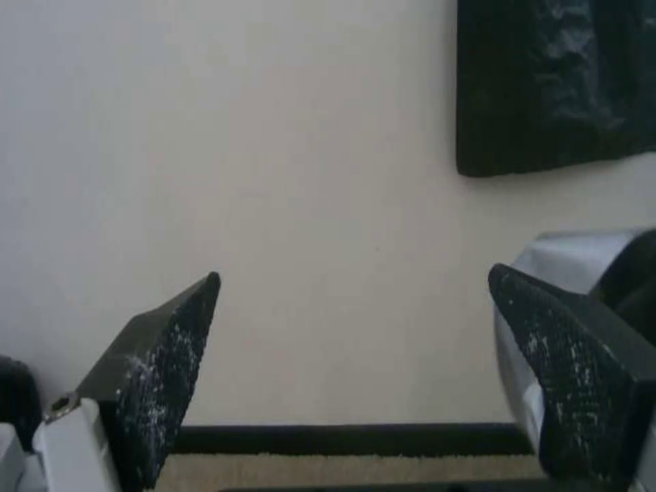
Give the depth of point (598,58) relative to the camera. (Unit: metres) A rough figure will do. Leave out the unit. 0.40
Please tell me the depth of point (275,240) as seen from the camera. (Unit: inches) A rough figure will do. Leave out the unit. 22
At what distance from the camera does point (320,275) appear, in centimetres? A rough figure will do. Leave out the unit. 57
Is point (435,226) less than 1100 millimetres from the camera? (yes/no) Yes
